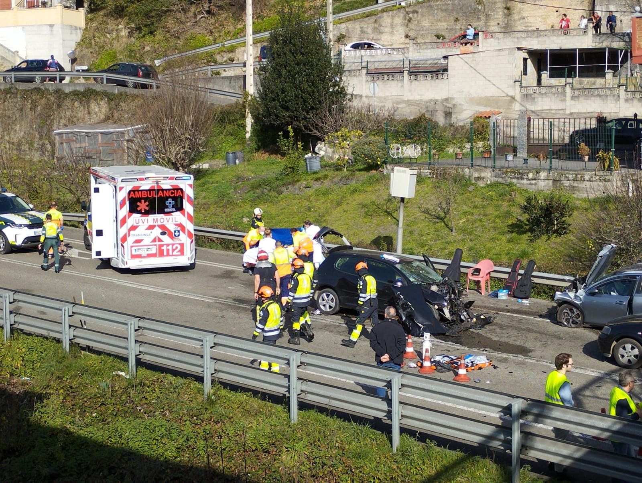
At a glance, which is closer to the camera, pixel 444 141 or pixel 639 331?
pixel 639 331

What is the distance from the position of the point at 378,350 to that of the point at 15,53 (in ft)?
165

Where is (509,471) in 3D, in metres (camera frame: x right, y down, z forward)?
(2.10, 2.56, 8.07)

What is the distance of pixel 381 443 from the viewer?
888 cm

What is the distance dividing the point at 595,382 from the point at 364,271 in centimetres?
435

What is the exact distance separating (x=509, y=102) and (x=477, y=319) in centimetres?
2111

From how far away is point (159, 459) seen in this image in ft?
29.6

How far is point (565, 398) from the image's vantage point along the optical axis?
8.44 meters

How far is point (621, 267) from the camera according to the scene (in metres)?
15.2

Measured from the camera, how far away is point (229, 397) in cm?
1041

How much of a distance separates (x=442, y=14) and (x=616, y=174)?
2810 centimetres

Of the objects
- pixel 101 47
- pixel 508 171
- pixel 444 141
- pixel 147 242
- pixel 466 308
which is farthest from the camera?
pixel 101 47

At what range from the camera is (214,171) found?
33000 mm

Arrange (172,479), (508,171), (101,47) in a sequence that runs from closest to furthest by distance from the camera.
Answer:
(172,479)
(508,171)
(101,47)

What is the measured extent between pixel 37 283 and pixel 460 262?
10171 millimetres

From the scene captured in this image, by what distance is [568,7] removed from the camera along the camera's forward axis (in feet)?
150

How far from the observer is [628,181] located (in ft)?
61.5

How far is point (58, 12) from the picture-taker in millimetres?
52750

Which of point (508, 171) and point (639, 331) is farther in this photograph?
point (508, 171)

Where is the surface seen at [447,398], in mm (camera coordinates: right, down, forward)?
(1446, 1793, 8258)

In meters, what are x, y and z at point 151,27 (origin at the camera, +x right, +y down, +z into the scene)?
(-12.48, -15.80, 53.53)

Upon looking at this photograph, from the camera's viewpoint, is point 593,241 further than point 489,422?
Yes

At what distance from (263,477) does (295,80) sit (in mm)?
25931
